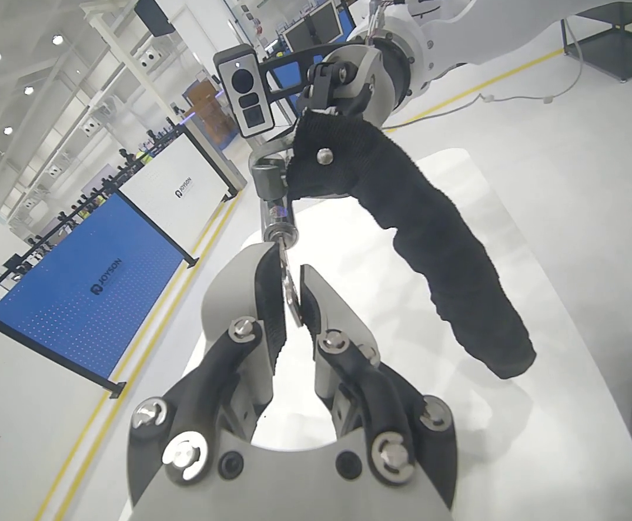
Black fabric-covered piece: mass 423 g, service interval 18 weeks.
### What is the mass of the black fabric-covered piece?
The black fabric-covered piece has a mass of 423 g.

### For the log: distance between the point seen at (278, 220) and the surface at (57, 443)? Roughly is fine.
Approx. 2.7 m.

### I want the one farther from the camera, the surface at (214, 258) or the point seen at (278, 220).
The surface at (214, 258).

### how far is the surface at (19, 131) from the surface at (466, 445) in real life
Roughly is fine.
Approx. 8.0 m.

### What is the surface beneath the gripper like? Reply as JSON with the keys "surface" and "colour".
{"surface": "smooth flat tabletop", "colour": "white"}

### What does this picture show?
A robot gripper reaches toward a small metal part next to another robot arm that has a camera and a black fabric-covered piece, in a bright industrial space.

